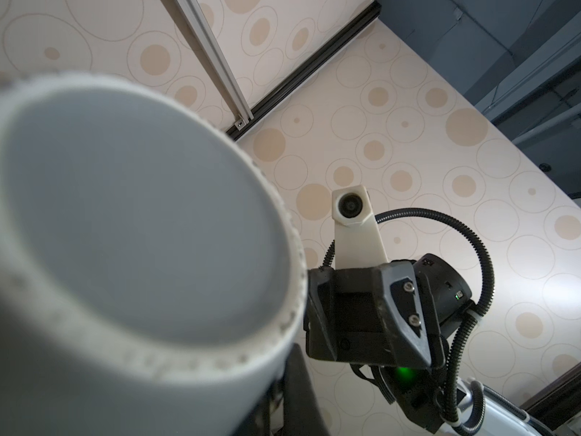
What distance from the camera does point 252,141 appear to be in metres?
0.777

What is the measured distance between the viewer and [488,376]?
25.19 inches

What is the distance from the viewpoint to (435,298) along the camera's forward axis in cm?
25.4

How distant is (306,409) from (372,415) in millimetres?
761

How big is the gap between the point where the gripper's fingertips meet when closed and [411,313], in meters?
0.125

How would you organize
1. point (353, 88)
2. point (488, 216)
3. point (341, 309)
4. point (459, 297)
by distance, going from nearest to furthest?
point (341, 309) < point (459, 297) < point (488, 216) < point (353, 88)

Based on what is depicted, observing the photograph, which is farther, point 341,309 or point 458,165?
point 458,165

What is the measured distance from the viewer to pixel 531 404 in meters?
0.620

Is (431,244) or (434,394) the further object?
(431,244)

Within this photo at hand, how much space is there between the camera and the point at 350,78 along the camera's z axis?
767 millimetres

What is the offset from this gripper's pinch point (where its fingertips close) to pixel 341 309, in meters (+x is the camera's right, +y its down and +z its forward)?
(0.049, 0.021, 0.113)

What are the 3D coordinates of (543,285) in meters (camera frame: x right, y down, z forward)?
(0.625, 0.156, 0.649)

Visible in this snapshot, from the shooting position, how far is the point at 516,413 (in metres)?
0.343

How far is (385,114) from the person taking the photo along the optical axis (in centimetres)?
74.2

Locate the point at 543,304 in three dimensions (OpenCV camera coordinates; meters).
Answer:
(0.621, 0.200, 0.644)

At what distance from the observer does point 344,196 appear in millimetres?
237

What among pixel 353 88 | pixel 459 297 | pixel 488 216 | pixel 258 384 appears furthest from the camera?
pixel 353 88

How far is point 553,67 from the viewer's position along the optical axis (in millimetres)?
1987

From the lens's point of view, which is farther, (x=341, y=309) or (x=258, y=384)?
(x=341, y=309)

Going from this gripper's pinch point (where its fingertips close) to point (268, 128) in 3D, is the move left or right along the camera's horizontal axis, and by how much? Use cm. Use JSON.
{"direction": "left", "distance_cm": 6.5}

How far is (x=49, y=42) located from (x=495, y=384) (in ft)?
3.632

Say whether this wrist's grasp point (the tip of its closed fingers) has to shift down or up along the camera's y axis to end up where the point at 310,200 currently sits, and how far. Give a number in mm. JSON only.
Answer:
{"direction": "up", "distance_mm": 99}

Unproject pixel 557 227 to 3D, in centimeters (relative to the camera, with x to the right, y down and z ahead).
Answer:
(67.0, 2.3, 66.0)

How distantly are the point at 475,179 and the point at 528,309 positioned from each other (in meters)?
0.326

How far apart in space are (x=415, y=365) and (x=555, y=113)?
330.7cm

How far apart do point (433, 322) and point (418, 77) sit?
2.529ft

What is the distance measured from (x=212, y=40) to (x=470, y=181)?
71.8 centimetres
